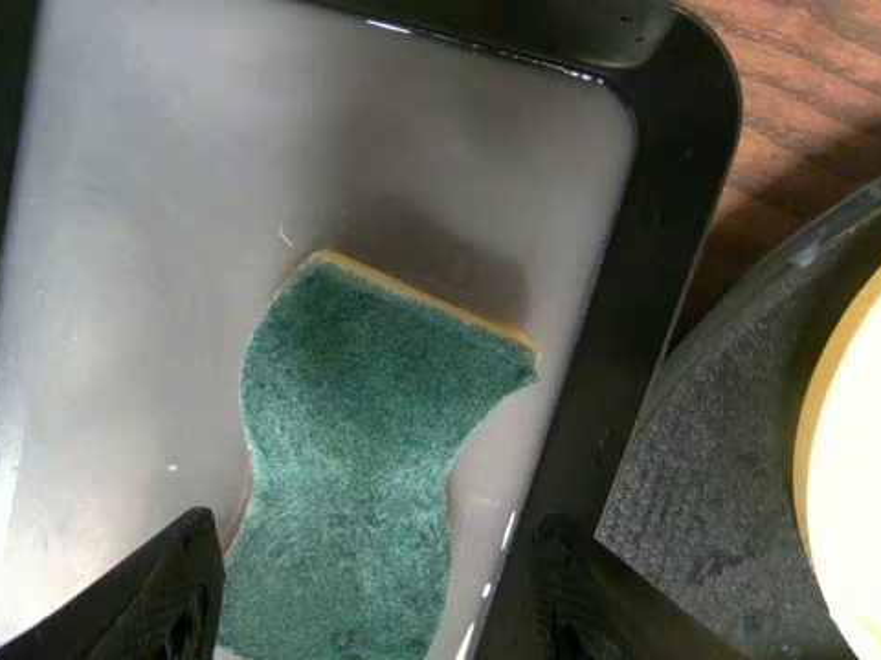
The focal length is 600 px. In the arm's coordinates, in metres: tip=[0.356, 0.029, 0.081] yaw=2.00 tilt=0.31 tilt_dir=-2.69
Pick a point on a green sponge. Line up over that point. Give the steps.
Green sponge: pixel (377, 374)
Going straight down, the gripper lands at: (373, 427)
Error right in the image ≈ 0.000 m
Error up in the image ≈ 0.014 m
Image right, in the arm's axes = (cos(yaw), sin(yaw)) = (cos(2.00), sin(2.00)) = (-0.416, 0.909)
Image up, in the arm's axes = (-sin(yaw), cos(yaw)) = (-0.909, -0.416)
Move = error right × image right + error up × image up = 0.000 × (-0.416, 0.909) + 0.014 × (-0.909, -0.416) = (-0.013, -0.006) m
New position = tip + move = (0.356, 0.029) + (-0.013, -0.006) = (0.343, 0.023) m
Distance to move = √((-0.013)² + (-0.006)²) = 0.014 m
Lined up already (within 0.02 m)? 0.014 < 0.02, so yes
